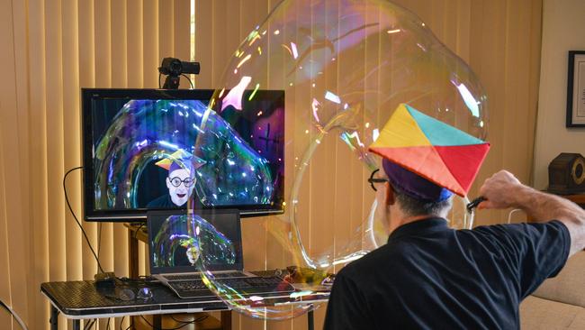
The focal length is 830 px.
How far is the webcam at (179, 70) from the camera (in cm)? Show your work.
Opposite edges: (158, 70), (200, 70)
Physical size ≈ 14.2 cm
Apparent size = 200 − 158 = 42 px
Distance from the camera = focal length × physical size / apparent size = 830 × 14.2 / 42 = 280.6 cm
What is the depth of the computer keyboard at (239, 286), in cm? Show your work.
Opposite edges: (171, 289), (291, 285)
Physical size ≈ 32.8 cm
Apparent size = √((291 − 171)² + (289 − 285)²) = 120 px
Distance from the camera = focal length × physical size / apparent size = 830 × 32.8 / 120 = 226.9 cm
